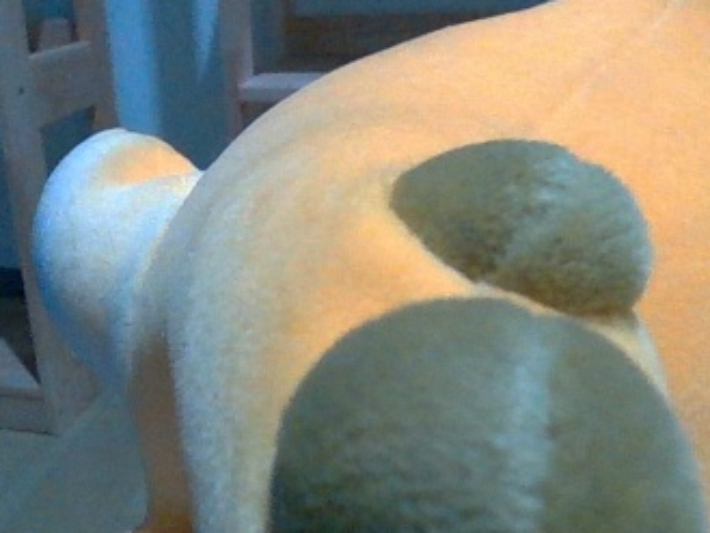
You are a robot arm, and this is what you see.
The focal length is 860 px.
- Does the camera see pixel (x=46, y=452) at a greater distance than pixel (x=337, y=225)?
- yes
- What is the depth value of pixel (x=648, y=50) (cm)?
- ~13.6 cm
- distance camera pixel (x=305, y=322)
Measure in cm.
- ~7.2 cm
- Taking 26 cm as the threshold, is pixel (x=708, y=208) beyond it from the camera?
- no
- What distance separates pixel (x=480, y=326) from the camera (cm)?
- ~6.8 cm
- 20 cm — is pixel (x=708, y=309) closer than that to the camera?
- yes
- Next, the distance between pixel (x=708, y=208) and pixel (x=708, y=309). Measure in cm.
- ~1.5 cm
